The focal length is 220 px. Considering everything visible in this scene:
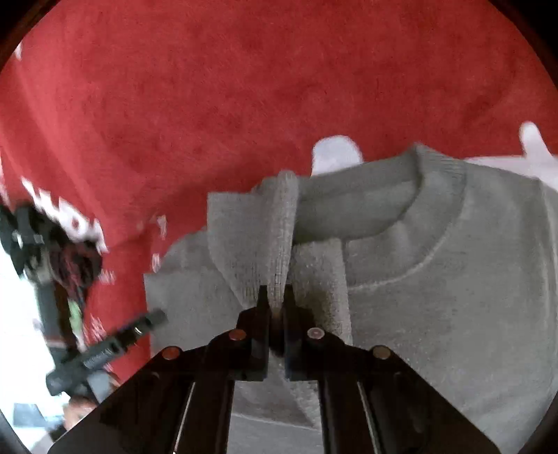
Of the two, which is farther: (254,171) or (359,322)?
(254,171)

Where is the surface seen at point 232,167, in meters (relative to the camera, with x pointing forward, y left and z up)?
(0.154, 0.031, 0.052)

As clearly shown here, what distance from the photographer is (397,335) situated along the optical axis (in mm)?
106

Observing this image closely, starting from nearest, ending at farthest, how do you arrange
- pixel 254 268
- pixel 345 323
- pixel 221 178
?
1. pixel 345 323
2. pixel 254 268
3. pixel 221 178

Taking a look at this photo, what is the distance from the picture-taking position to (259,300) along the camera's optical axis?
0.353 ft

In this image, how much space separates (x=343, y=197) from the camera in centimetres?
14.9

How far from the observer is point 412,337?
100mm

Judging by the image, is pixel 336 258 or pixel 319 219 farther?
pixel 319 219

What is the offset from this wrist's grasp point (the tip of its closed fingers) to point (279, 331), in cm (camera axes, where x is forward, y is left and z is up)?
(-2.9, -0.2, -1.0)

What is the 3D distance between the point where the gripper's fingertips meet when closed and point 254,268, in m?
0.02

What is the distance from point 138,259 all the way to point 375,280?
1.190ft

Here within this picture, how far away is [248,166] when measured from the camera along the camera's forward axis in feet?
0.51

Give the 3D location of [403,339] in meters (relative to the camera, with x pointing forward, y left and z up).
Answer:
(0.103, -0.079, -0.062)

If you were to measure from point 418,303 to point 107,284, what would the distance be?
1.824ft

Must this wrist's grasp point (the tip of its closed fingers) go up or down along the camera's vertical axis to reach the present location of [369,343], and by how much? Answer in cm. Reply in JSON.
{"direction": "down", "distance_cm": 2.9}

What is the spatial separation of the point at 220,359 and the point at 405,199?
14.1 centimetres

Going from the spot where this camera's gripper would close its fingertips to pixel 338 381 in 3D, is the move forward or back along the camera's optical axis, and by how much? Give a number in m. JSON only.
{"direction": "back", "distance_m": 0.073}

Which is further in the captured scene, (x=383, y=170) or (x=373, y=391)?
(x=383, y=170)

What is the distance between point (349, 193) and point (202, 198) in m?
0.13

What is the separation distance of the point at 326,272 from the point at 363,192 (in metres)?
0.07

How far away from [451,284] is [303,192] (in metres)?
0.13

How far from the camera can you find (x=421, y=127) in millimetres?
101

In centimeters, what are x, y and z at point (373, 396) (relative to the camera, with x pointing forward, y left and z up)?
(5.4, -3.5, -5.6)

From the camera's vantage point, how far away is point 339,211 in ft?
0.49

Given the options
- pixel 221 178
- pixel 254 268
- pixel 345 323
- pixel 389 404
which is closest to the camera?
pixel 389 404

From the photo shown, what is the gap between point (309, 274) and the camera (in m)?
0.12

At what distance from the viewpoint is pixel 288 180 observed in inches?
5.03
